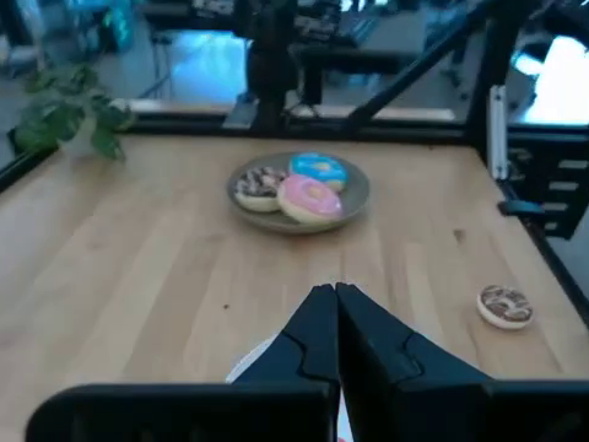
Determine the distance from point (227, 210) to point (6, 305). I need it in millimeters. approximately 266 millimeters
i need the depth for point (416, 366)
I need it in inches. approximately 2.4 inches
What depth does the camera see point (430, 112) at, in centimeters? approximately 72.9 centimeters
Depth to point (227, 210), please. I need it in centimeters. approximately 54.1 centimeters
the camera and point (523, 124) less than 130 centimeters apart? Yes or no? yes
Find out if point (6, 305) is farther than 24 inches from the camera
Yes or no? no
